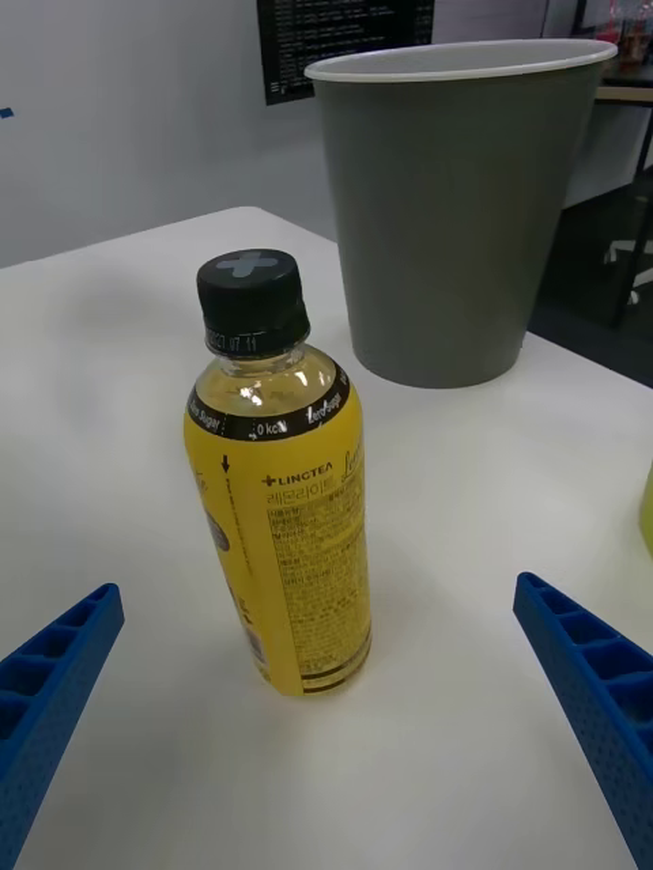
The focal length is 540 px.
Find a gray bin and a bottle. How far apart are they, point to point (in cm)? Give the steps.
Gray bin: at (448, 197), depth ~ 34.4 cm
Bottle: at (275, 445), depth ~ 16.1 cm
Offset in the image plane ~ 18.5 cm
Depth offset = 34.4 - 16.1 = 18.3 cm
Straight-line distance = sqrt(offset in the image plane**2 + depth offset**2) = sqrt(18.5**2 + 18.3**2) = 26.0 cm
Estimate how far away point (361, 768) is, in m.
0.235
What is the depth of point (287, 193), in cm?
185.7
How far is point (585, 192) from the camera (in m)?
2.840
